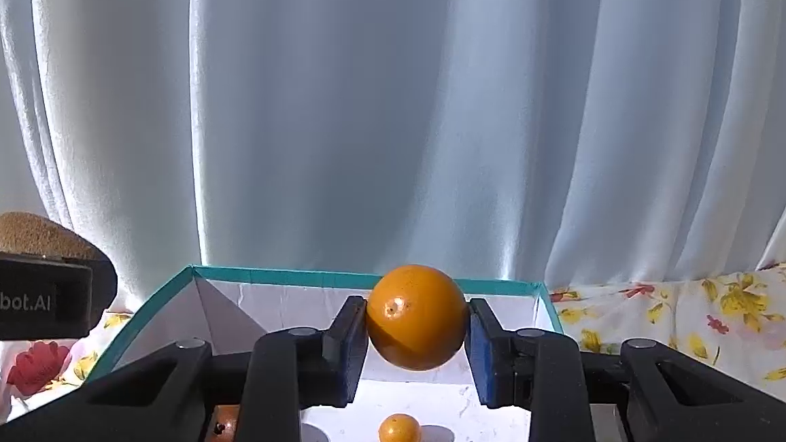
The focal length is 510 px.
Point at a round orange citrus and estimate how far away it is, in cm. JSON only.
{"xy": [416, 326], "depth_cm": 12.1}
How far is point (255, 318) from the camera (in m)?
0.40
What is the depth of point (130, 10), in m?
0.36
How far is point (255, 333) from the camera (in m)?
0.41
